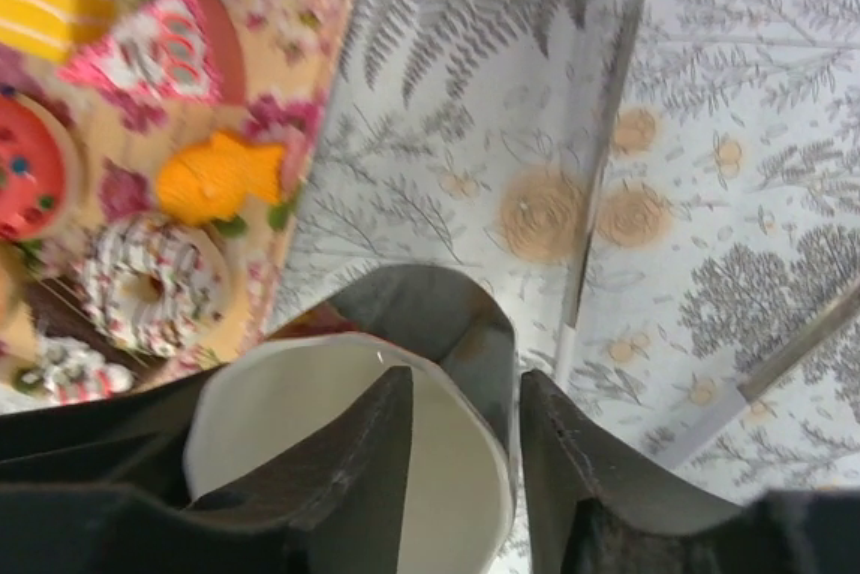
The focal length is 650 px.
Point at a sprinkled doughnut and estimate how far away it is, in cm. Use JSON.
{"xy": [155, 267], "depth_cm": 29.3}
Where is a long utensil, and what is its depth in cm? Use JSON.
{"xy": [631, 20], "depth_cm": 28.1}
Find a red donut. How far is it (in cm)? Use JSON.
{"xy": [0, 167], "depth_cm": 29.3}
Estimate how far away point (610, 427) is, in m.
0.338
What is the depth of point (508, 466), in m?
0.164
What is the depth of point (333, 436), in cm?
10.0
